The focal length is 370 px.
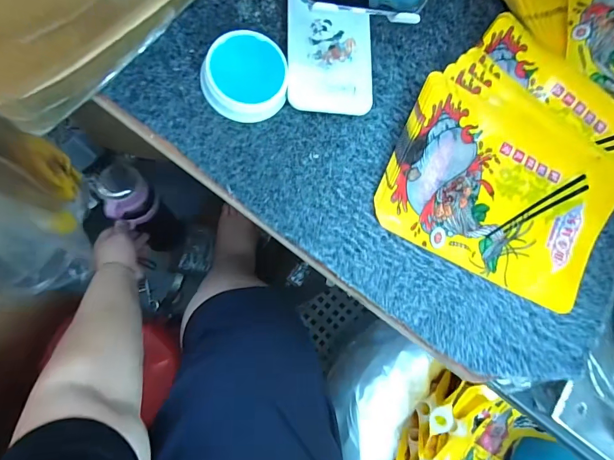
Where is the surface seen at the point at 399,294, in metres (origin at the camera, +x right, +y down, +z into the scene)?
(0.068, 0.048, 0.281)

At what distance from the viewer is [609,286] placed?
324mm

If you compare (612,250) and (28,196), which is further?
(28,196)

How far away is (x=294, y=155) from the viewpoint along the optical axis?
10.75 inches

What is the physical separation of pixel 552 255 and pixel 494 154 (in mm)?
95

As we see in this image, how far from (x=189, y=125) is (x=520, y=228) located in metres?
0.272

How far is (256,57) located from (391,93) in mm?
113

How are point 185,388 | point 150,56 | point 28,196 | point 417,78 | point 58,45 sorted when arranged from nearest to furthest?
1. point 58,45
2. point 150,56
3. point 417,78
4. point 185,388
5. point 28,196

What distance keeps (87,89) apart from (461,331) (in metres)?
0.315

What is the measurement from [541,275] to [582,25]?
0.210m

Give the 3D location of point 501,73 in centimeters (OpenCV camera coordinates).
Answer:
(15.9, -12.9, 31.3)

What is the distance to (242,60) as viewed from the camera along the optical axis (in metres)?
0.256

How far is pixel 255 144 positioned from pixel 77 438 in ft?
0.867

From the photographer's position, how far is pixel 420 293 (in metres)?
0.286

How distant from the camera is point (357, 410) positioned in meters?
0.418

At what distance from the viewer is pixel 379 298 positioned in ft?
0.896

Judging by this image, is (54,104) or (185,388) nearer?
(54,104)

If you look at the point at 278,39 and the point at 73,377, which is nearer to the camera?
the point at 278,39

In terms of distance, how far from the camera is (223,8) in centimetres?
27.4

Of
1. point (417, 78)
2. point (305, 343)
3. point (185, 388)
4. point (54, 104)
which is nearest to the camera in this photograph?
point (54, 104)

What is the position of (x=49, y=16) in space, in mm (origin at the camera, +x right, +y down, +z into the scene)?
(-122, -101, 167)

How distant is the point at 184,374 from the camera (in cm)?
38.5

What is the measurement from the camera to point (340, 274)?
0.265m
